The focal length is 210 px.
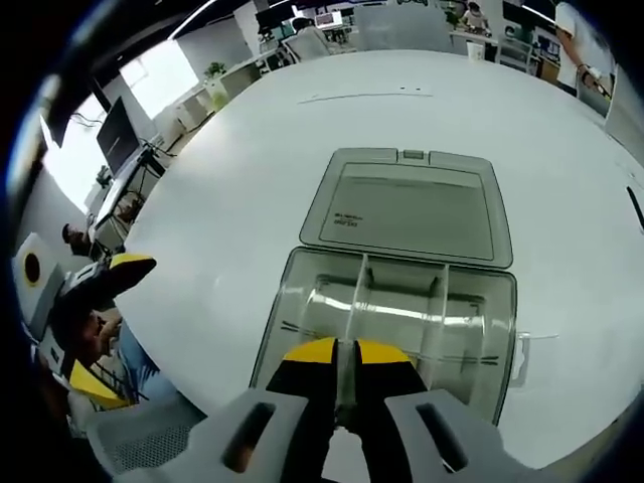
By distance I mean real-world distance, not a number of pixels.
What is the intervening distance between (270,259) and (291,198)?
81 mm

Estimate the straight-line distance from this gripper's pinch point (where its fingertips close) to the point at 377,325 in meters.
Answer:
0.039

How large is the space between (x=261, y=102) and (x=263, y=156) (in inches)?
14.11

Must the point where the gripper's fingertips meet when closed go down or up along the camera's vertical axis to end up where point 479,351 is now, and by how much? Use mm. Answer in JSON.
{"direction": "down", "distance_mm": 28}

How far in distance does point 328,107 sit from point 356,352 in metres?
0.429

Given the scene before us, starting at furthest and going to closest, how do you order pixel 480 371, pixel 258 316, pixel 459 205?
pixel 258 316
pixel 459 205
pixel 480 371

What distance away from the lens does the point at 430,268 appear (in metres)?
0.134

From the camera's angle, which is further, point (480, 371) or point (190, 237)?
point (190, 237)

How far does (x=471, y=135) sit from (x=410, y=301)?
0.264 metres

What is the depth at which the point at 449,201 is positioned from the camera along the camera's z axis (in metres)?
0.165

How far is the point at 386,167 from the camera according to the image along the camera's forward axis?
201mm

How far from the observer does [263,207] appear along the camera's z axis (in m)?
0.259

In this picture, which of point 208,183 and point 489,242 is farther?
point 208,183

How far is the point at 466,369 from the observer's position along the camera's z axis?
0.406 ft

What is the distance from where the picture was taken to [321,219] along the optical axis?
0.180 metres

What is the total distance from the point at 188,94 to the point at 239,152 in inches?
192.18

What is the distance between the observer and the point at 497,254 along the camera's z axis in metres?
0.125

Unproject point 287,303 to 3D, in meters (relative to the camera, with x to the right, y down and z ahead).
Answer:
(-0.038, 0.042, 0.151)

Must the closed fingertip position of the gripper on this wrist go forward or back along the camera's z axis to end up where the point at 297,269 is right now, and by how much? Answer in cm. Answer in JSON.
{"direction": "forward", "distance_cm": 3.2}

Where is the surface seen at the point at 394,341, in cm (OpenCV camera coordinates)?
(4.4, 7.4, 15.1)

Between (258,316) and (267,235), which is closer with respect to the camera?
(258,316)

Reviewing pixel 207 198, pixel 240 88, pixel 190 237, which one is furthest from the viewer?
pixel 240 88

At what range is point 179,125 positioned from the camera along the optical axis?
3156mm

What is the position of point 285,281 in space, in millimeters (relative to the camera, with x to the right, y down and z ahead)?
(-38, 25, 151)

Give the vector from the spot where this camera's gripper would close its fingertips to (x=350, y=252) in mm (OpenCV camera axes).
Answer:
(-2, -51, 27)

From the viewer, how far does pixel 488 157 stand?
0.214 m

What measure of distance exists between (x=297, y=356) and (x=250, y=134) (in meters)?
0.461
